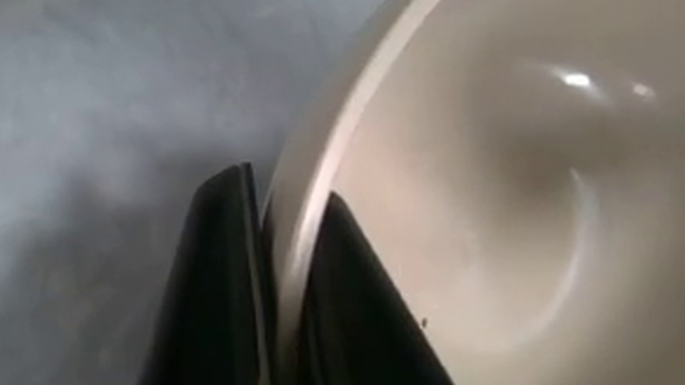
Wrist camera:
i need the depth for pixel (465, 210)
about 0.159 m
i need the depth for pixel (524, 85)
about 0.156 m
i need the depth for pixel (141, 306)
about 0.656 m
